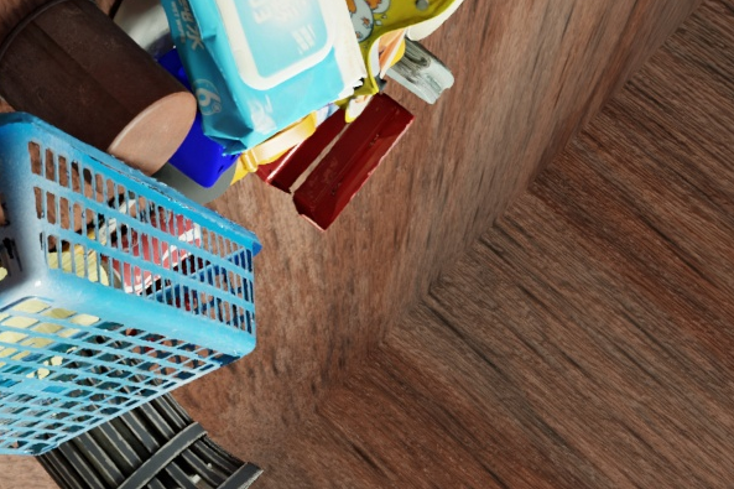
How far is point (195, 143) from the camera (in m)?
0.87
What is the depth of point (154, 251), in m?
1.05
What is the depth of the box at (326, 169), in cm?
119.7
